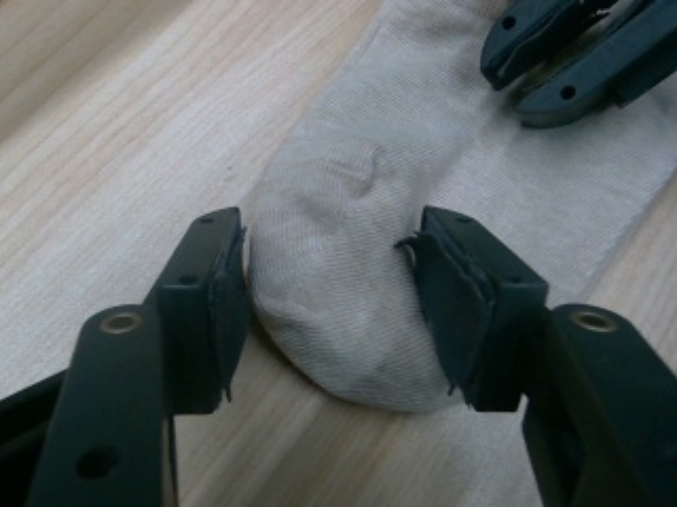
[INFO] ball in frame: No
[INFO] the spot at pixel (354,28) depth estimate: 14.1 cm
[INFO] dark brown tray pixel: Not visible
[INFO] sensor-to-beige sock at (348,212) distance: 9.9 cm
